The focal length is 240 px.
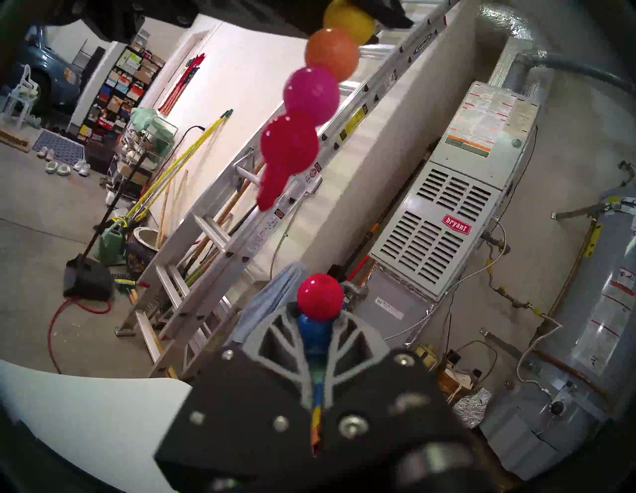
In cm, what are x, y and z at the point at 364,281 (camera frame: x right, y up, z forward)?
(26.2, -21.1, 125.5)

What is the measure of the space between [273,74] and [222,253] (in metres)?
1.580

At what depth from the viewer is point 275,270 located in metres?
1.313

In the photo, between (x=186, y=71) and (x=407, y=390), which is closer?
(x=407, y=390)

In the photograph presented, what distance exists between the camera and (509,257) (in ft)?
4.529

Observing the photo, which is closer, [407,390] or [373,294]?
[407,390]

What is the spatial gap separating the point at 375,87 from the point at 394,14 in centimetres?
114.8

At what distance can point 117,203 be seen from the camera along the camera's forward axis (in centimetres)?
224.0

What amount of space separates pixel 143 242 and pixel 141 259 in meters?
0.116

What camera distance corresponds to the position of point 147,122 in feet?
7.216

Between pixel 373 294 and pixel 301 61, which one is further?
pixel 301 61

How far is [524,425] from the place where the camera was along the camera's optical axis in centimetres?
71.2

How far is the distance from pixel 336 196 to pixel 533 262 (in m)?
1.299

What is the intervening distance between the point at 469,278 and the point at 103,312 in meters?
2.211

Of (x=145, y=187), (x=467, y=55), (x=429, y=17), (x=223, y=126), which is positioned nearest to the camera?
(x=429, y=17)

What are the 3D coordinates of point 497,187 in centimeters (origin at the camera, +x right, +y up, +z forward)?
(73.5, 21.3, 88.6)

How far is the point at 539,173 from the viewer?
137.5 centimetres

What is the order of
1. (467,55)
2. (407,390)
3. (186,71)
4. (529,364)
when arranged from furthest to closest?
(186,71) → (467,55) → (529,364) → (407,390)

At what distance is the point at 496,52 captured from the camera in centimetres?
141.0

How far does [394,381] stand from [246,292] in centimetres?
122.0

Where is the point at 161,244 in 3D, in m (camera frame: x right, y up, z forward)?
(-1.151, -0.025, 1.743)

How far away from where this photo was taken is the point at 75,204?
188.6 centimetres

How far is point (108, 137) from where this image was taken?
3.635 meters
